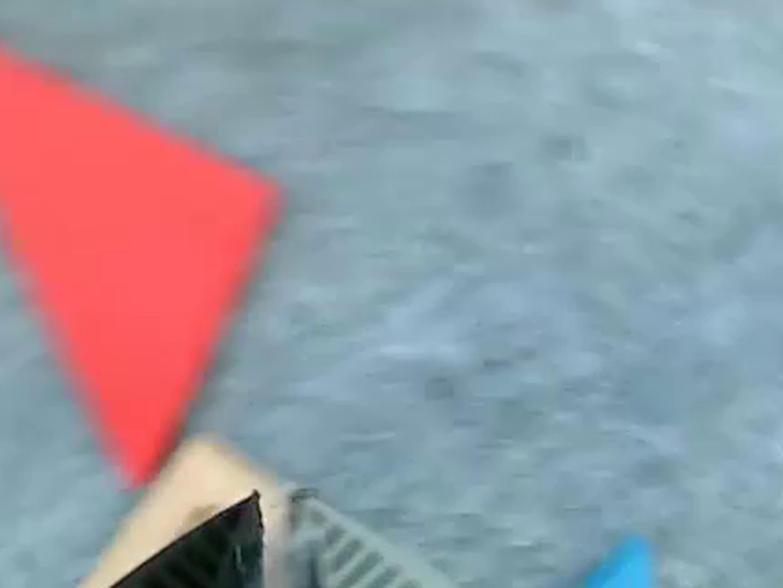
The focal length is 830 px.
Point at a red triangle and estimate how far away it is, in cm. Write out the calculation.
Location: (133, 230)
Edge pixels: (10, 254), (204, 152)
Span in pixels = sqrt((204 - 10)^2 + (254 - 152)^2) = 219 px
Actual span: about 4.5 cm
Distance = focal length * actual span / span in pixels = 830 * 4.5 / 219 = 17.1 cm
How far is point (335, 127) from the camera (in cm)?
15.5
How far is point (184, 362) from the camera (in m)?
0.173
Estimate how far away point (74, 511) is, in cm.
18.7
